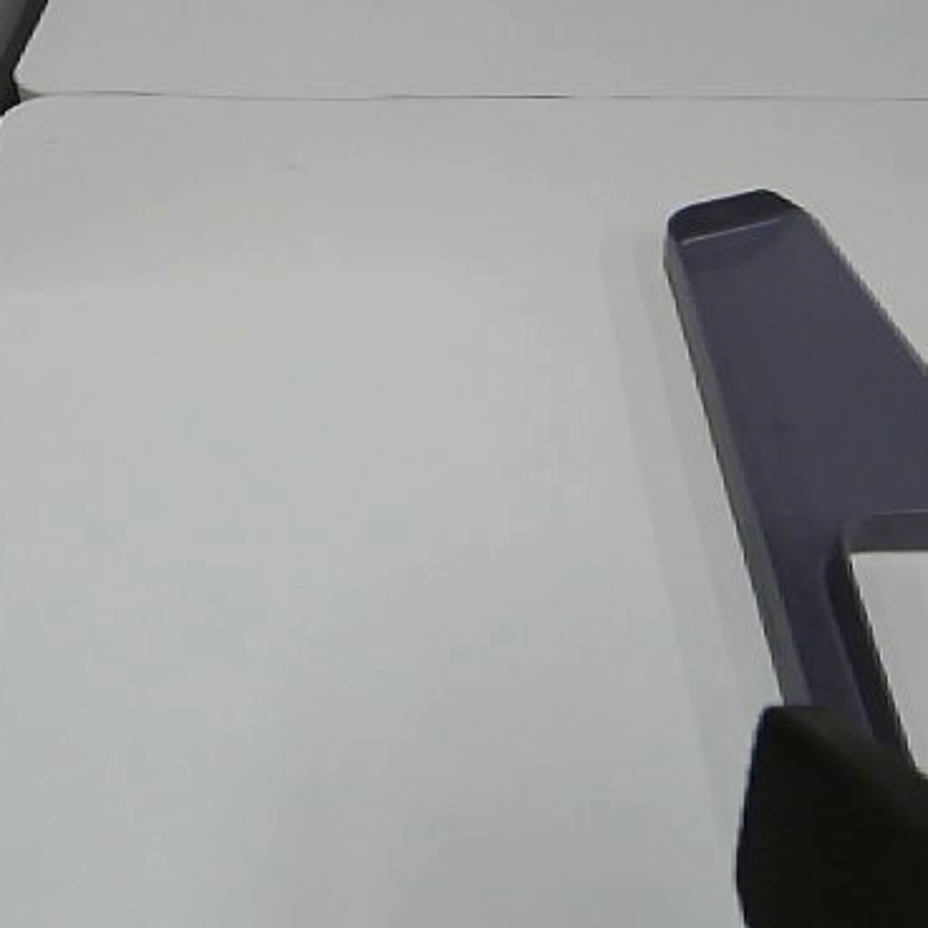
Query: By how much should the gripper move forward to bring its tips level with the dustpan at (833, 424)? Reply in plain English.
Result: The axial distance from the jaws to the dustpan at (833, 424) is 0.379 m.
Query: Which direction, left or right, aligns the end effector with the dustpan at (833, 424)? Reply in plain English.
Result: The side of the gripper that the dustpan at (833, 424) is on is the right.
